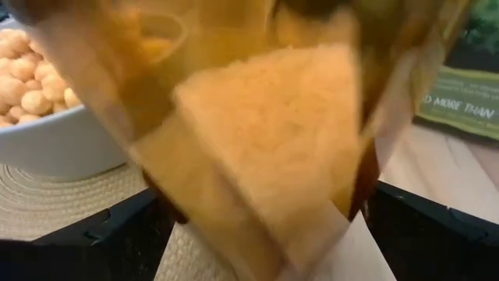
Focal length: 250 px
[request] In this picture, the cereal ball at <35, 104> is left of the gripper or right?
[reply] left
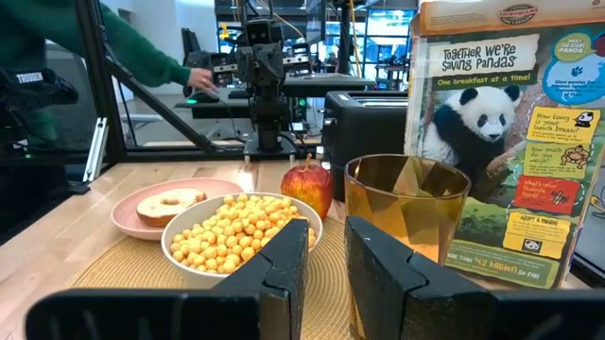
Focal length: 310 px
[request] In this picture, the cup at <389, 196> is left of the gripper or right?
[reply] right
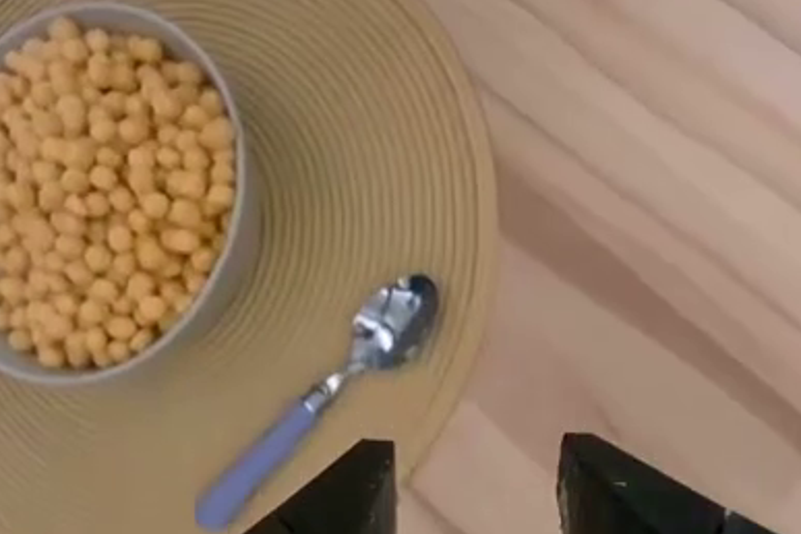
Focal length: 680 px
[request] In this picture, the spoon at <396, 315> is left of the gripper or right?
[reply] left
